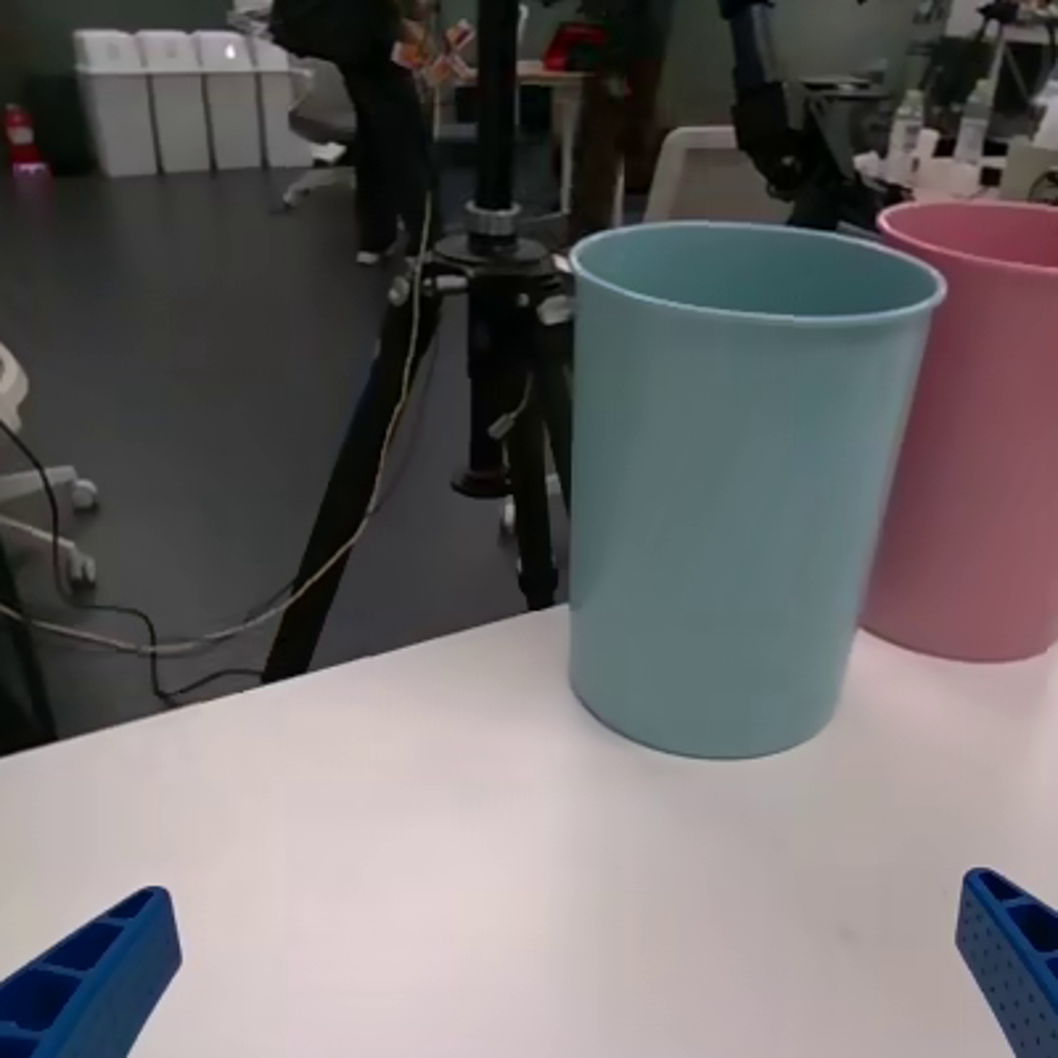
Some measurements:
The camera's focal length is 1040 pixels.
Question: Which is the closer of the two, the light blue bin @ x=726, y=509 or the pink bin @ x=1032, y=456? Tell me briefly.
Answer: the light blue bin

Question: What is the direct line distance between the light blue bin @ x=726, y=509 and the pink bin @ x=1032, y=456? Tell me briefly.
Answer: That's roughly 7.6 in.

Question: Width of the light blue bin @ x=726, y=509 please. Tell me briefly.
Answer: The light blue bin @ x=726, y=509: about 5.6 in.

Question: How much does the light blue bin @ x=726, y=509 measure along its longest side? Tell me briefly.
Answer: It measures roughly 10.5 in.

